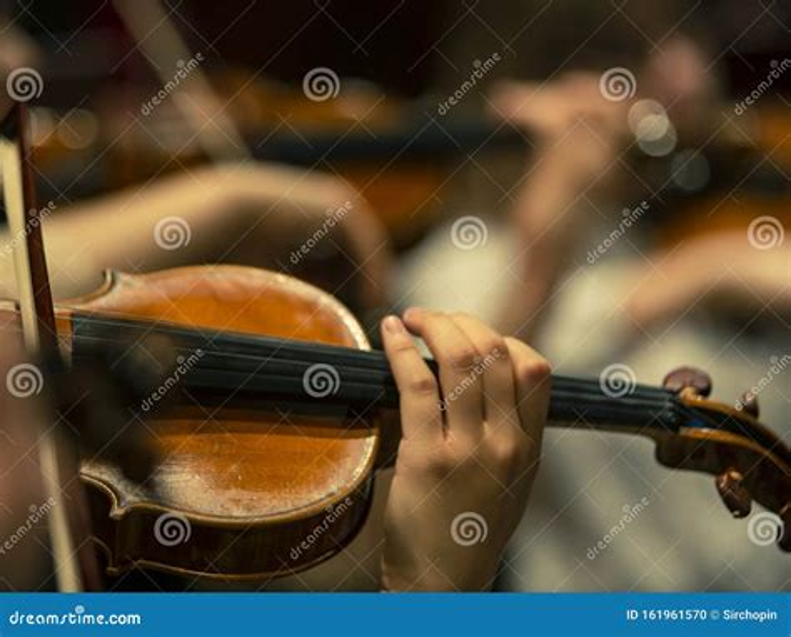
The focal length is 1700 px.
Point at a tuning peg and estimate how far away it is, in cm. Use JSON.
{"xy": [688, 381], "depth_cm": 78.4}
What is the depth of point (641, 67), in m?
0.873
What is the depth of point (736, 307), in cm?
86.7
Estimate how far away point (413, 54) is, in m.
0.880
